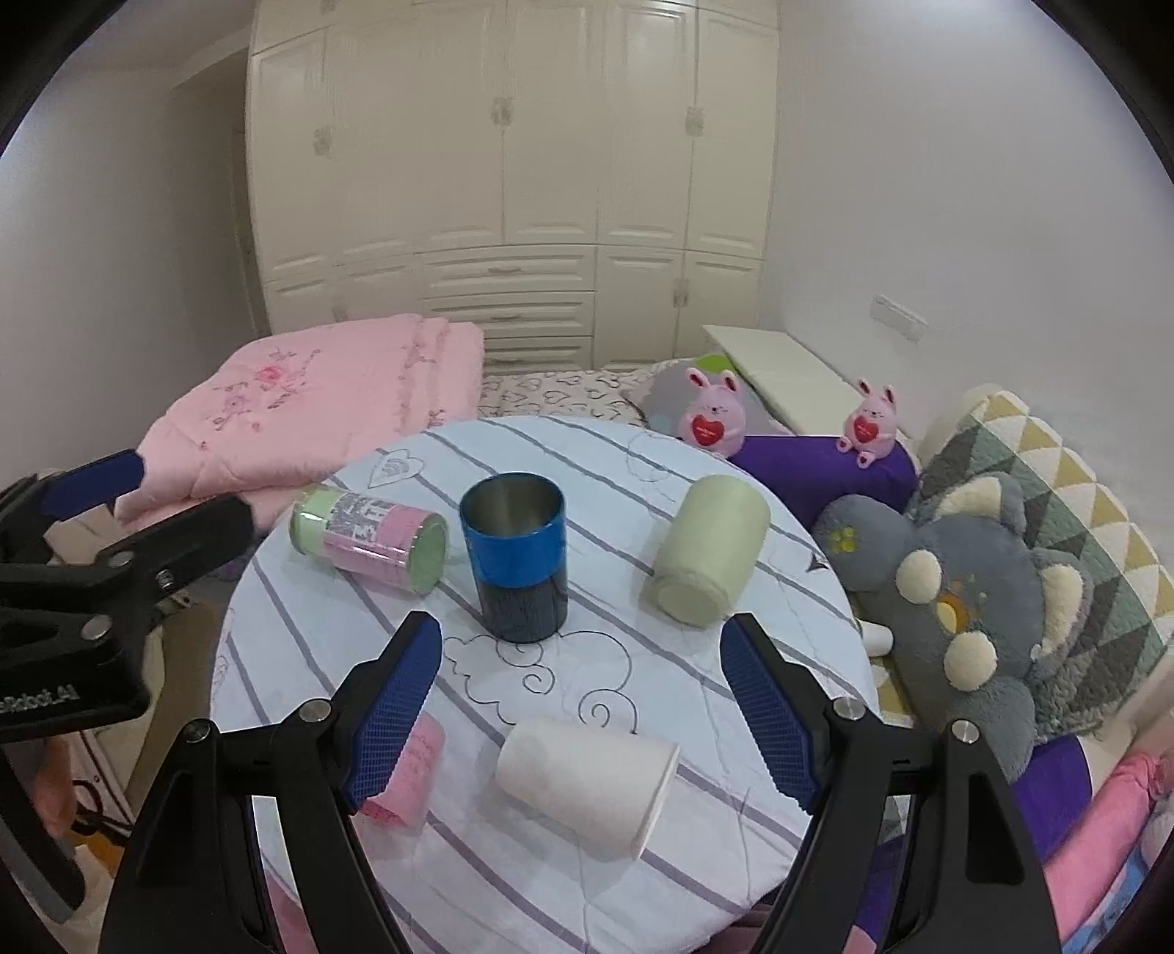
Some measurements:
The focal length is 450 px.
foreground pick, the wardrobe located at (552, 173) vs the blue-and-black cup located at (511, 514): the blue-and-black cup
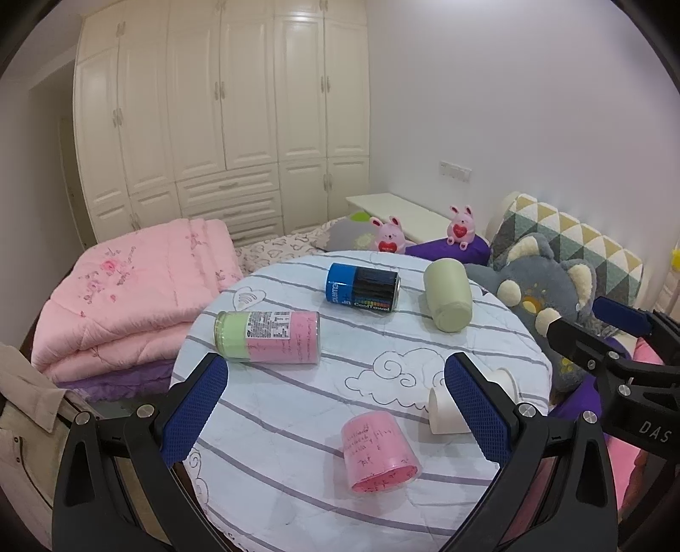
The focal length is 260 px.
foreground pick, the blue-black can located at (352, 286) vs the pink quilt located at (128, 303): the blue-black can
